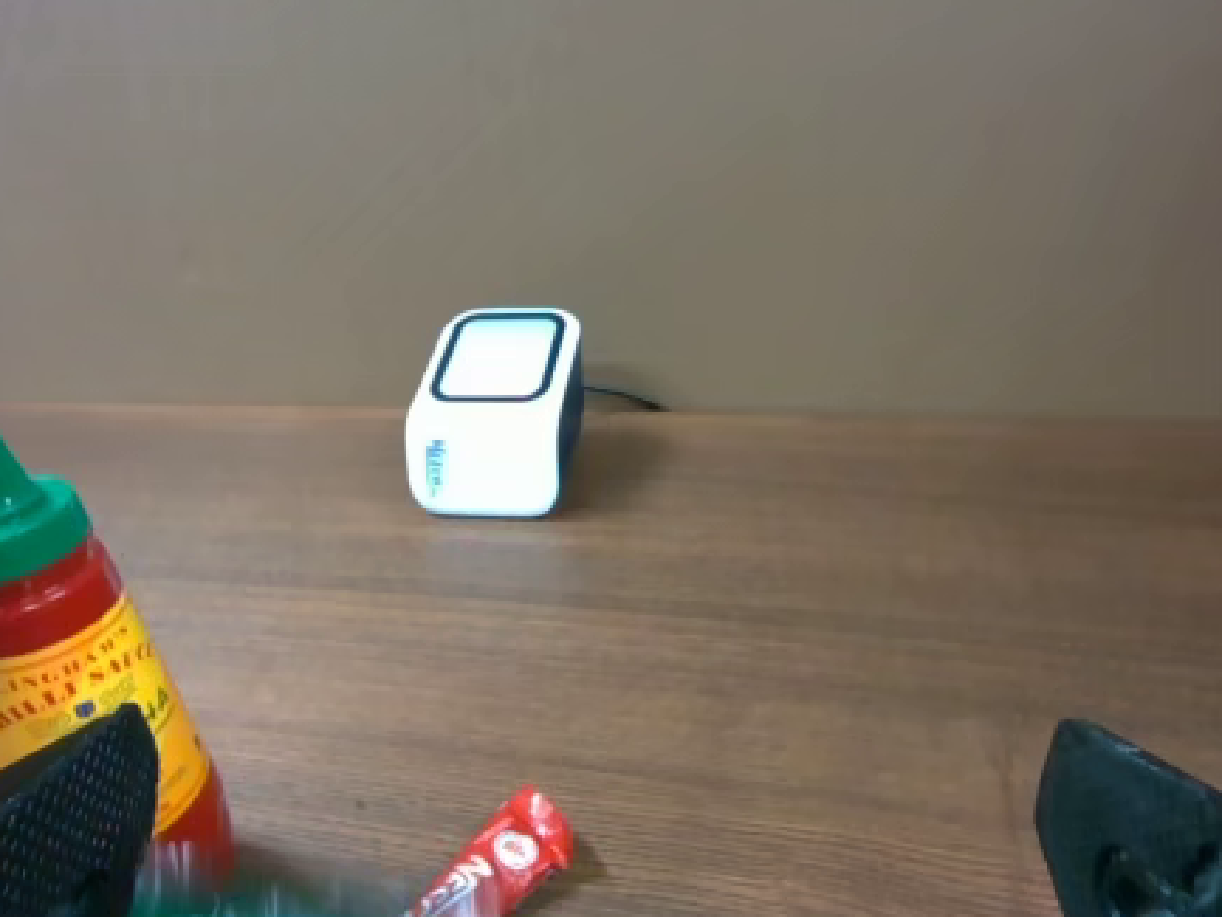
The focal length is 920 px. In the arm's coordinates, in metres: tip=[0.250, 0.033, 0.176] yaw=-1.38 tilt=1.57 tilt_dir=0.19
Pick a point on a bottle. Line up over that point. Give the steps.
Bottle: pixel (52, 653)
Going straight down, the gripper lands: below the picture
Error right in the picture ≈ -0.150 m
Error up in the picture ≈ 0.123 m
Picture right, in the arm's axes = (cos(yaw), sin(yaw)) = (cos(-1.38), sin(-1.38)) = (0.190, -0.982)
Picture up, in the arm's axes = (-sin(yaw), cos(yaw)) = (0.982, 0.190)
Move = error right * picture right + error up * picture up = -0.150 * (0.190, -0.982) + 0.123 * (0.982, 0.190) = (0.092, 0.171) m
Goal = tip + move = (0.250, 0.033) + (0.092, 0.171) = (0.342, 0.204) m
Length of the move = sqrt(0.092^2 + 0.171^2) = 0.194 m
Lined up to begin with (within 0.02 m)? 0.194 >= 0.02, so no
